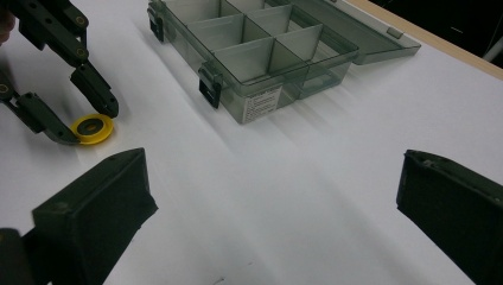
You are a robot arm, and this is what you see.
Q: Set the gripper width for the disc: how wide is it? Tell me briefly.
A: Maybe 2.5 cm.
